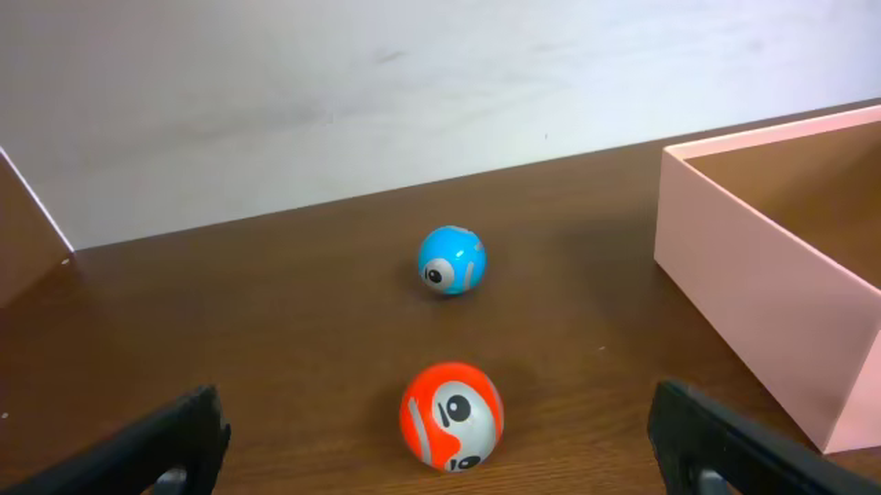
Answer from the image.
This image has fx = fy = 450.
Looking at this photo, is the blue ball at [450, 253] or the orange ball at [450, 404] farther from where the picture was taken? -> blue ball
Looking at the picture, what's the actual width of the blue ball at [450, 253]? Measure in centimeters. Roughly is fine. Leave out the unit. -> 6
